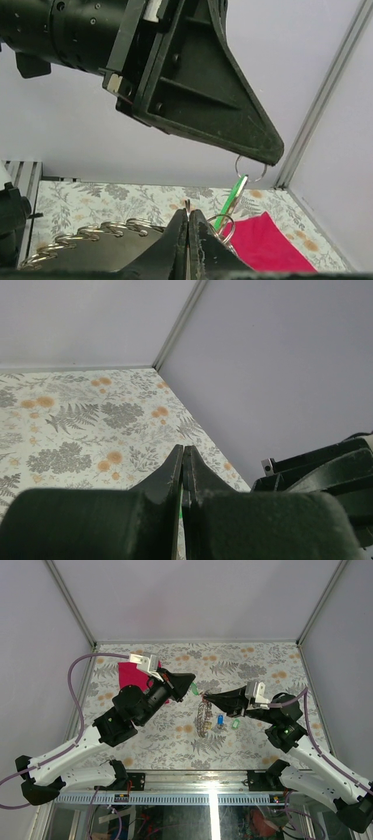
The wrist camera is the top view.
The gap from the gripper tips to the coils @ (91,234) is around 2 inches.
